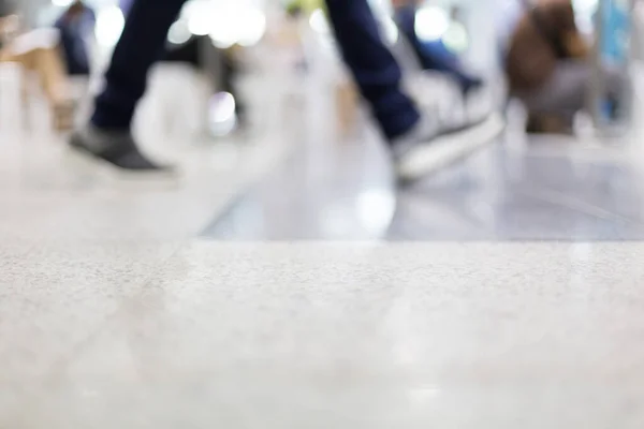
[request] What's the range from the camera to the black shoe at 115,150? (in m) Roughly is fine. Number only.
[reply] 3.1
[request] Depth of pixel 133,17 from the viewer? (in m) Roughly is fine. Number only.
[reply] 2.9
[request] Distance between pixel 261,364 and the shoe sole at 112,168 please
(in m) Roughly is fine. Number only.
[reply] 1.6
[request] Relative to the camera, is pixel 261,364 farther off than the shoe sole at 112,168? Return a boolean.
[reply] False
[request] Estimate how far from the lens pixel 321,344 is. (in m) Roughly is fine. Number only.
[reply] 1.7
[request] What's the range from the camera to pixel 81,162? (in m) Roughly is fine. Number only.
[reply] 3.1
